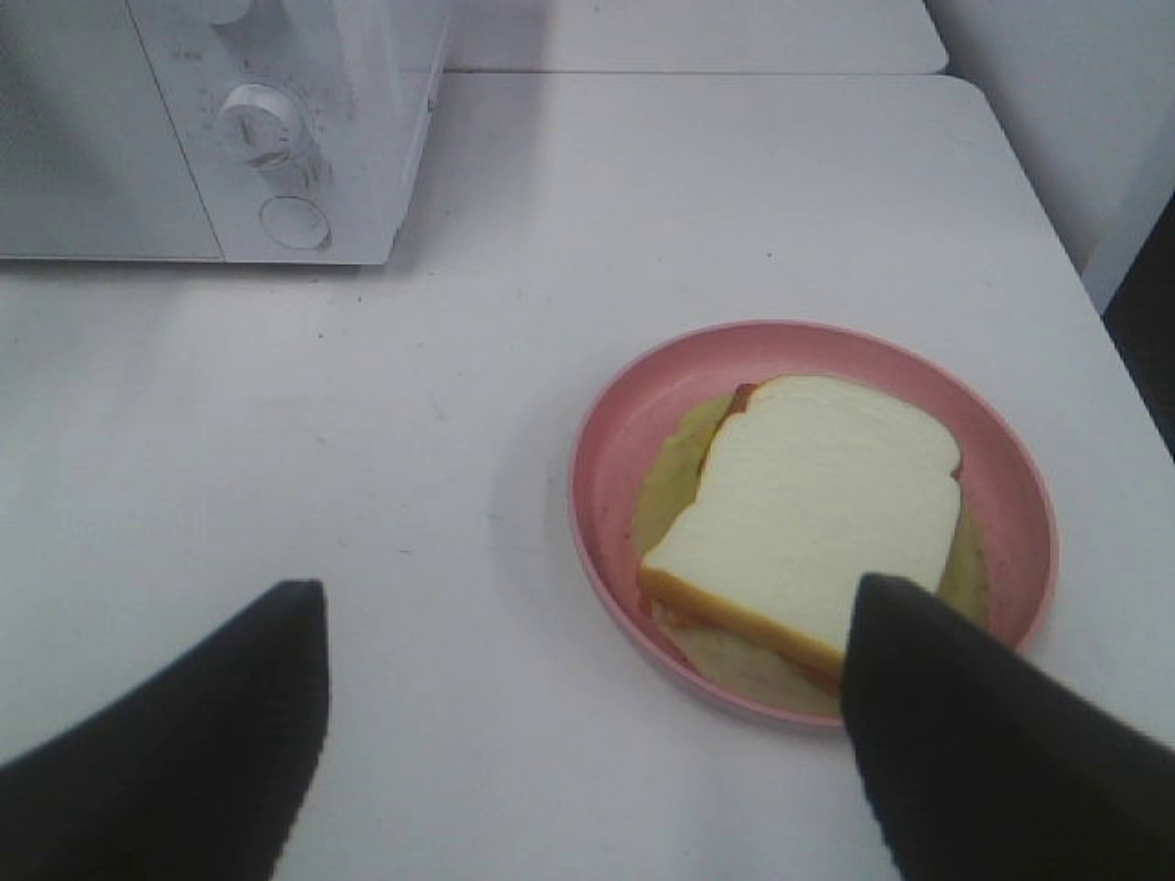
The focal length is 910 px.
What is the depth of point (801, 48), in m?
0.716
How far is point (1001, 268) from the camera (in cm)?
54.6
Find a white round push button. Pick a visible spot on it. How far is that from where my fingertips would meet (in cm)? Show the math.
Where the fingertips would meet: pixel (589, 643), depth ≈ 12.0 cm
White round push button: pixel (296, 221), depth ≈ 49.9 cm
Ahead = object depth − fingertip depth = 49.9 − 12.0 = 37.9 cm
Right of the fingertips ≈ -15.8 cm
Down from the fingertips ≈ -13.1 cm
Distance = √(ahead² + right² + down²) = √(37.9² + (-15.8)² + (-13.1)²) = 43.1 cm
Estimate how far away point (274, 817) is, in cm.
10.1
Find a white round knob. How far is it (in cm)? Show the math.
Pixel: (259, 120)
Edge pixels: (225, 142), (295, 107)
Apparent size = √((295 − 225)² + (142 − 107)²) = 78 px
Actual size ≈ 3.8 cm
Distance from the camera = focal length × actual size ÷ apparent size = 910 × 3.8 ÷ 78 = 44.3 cm
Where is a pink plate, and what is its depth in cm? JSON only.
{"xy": [687, 371], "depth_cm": 46.4}
